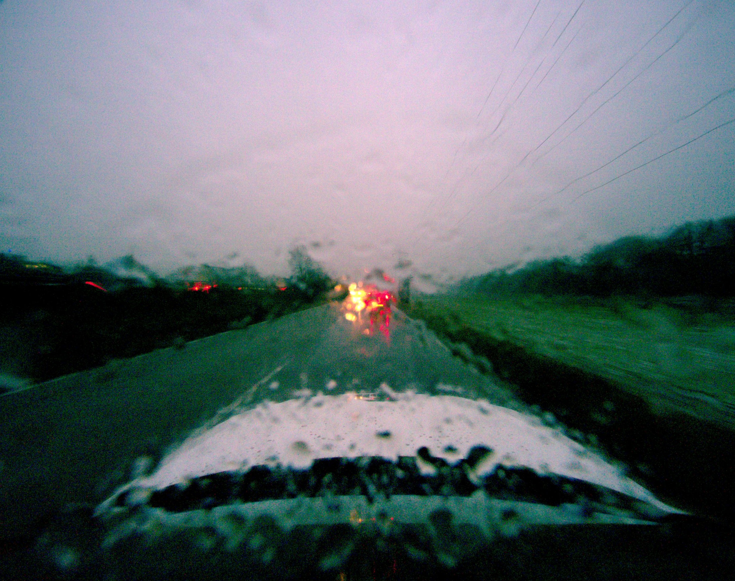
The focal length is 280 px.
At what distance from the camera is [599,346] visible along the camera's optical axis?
2057cm

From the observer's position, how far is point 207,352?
7.06 metres

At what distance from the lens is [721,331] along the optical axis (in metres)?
24.9

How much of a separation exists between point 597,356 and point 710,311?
140 feet

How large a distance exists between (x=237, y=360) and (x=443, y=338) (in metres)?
5.94

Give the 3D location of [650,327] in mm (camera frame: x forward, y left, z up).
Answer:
(28440, -28755, -3945)

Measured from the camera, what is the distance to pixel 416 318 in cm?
1514

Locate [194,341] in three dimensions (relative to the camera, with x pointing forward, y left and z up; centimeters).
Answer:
(877, 568, -166)

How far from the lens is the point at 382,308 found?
19636 mm

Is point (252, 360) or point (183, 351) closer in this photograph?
point (252, 360)

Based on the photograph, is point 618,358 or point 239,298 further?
point 239,298

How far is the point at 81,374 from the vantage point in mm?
5394

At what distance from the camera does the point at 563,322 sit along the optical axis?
35051 millimetres

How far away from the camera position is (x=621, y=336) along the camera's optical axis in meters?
24.3

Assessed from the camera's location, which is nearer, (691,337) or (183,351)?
(183,351)

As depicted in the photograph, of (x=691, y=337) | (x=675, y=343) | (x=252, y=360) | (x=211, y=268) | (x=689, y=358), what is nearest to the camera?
(x=252, y=360)

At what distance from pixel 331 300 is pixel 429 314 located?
28.5 meters

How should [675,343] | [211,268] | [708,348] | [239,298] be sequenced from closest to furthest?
[708,348], [675,343], [239,298], [211,268]

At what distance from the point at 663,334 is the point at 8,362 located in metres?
40.6

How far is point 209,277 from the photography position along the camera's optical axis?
41.9m

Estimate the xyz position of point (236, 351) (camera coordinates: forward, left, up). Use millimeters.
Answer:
(7280, 3599, -1642)

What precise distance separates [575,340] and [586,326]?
1020cm

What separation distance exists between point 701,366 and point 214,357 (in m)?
23.5
